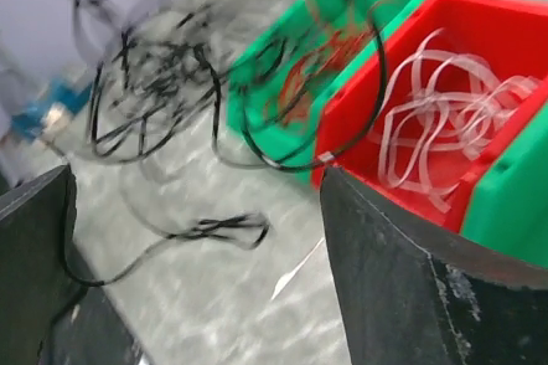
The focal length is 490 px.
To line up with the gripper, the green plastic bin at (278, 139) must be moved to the left in this image.
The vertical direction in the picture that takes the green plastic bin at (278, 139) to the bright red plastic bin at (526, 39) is up.
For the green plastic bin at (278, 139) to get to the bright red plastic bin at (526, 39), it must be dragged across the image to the right.
